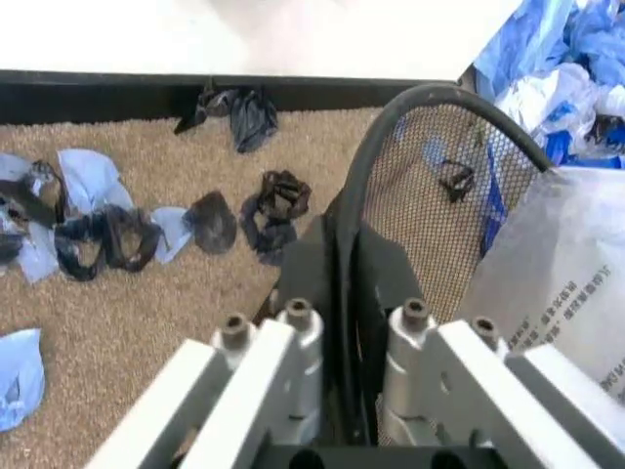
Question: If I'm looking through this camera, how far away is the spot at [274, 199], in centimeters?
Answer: 42.5 cm.

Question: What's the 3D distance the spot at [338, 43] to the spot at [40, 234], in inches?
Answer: 14.8 in.

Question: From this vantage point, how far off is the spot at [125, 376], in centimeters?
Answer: 29.4 cm.

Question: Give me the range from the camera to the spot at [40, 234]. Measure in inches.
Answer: 11.5 in.

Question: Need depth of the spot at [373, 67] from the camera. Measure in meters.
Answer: 0.510 m.

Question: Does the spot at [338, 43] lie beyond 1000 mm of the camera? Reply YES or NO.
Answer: NO.

